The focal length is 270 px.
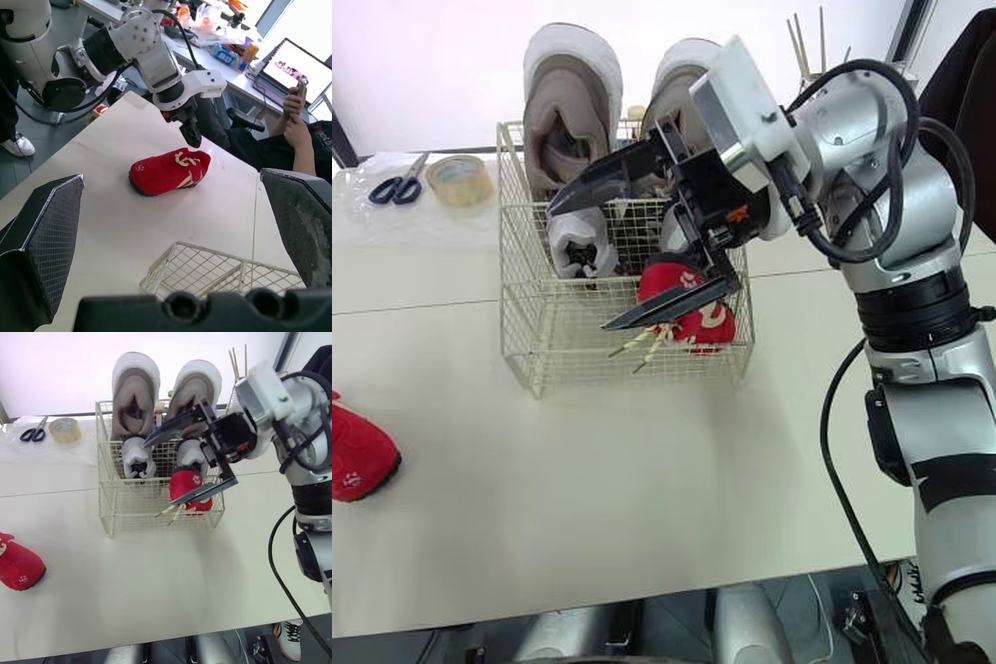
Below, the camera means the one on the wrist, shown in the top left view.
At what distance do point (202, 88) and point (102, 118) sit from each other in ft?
0.736

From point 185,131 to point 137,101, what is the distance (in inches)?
9.05

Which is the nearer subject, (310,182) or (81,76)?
(310,182)

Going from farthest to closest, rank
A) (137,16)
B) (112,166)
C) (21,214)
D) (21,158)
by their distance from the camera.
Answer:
1. (21,158)
2. (112,166)
3. (137,16)
4. (21,214)

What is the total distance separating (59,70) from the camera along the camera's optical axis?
1.171 ft

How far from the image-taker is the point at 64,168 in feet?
1.351

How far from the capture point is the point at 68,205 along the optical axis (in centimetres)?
8.7

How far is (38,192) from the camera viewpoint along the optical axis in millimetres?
78

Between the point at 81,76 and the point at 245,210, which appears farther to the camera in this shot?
the point at 245,210

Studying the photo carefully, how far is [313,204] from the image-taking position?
0.238ft

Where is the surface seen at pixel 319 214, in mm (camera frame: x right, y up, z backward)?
(39, -12, -70)

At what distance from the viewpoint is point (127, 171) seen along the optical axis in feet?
1.577

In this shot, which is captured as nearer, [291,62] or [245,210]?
[245,210]

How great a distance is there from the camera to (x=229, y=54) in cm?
136.1

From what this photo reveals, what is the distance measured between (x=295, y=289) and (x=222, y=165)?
598mm

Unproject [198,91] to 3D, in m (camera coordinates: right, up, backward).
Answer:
(0.052, 0.118, -0.432)

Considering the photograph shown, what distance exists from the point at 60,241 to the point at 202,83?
0.391m

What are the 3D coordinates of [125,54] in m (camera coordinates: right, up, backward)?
(-0.054, 0.149, -0.358)

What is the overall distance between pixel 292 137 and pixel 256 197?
446 millimetres

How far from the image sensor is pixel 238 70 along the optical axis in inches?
55.56

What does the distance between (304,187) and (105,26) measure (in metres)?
0.358

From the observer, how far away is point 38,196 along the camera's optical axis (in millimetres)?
75

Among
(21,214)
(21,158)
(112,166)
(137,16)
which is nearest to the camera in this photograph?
(21,214)
